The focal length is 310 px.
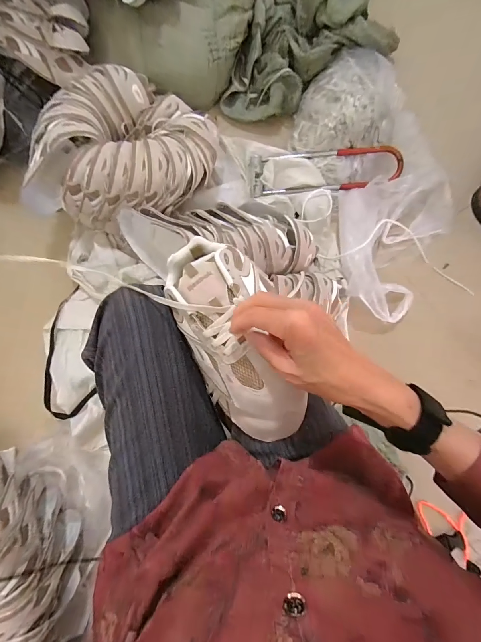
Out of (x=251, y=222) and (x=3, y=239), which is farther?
(x=3, y=239)

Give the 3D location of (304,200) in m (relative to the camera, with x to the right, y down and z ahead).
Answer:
(0.165, -0.309, 0.794)

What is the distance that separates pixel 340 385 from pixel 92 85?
0.887 meters

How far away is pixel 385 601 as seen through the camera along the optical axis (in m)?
0.200

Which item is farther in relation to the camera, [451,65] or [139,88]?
[451,65]

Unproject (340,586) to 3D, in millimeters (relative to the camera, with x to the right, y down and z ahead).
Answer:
(68, 180, 210)

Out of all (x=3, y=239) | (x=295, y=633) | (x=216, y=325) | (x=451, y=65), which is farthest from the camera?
(x=451, y=65)

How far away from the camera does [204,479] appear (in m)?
0.359

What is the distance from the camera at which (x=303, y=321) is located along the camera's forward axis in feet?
0.863

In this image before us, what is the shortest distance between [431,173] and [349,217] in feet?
0.831

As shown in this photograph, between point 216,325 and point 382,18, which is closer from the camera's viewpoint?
point 216,325

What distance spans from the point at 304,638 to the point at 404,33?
1674 millimetres

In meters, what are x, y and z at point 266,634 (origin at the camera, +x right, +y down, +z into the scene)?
(0.016, 0.190, 0.188)

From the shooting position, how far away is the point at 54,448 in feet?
2.431

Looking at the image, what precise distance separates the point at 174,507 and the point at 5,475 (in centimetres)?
60.9

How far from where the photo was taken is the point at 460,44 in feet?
3.346

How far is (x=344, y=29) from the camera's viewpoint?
79.5cm

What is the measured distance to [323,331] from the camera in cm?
26.3

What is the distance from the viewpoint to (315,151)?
0.801 meters

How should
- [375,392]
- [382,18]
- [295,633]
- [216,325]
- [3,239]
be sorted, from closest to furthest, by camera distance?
[295,633] < [375,392] < [216,325] < [3,239] < [382,18]

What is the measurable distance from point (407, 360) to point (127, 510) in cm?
90.1

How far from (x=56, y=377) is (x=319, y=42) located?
109.2 cm

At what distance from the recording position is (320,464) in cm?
34.2
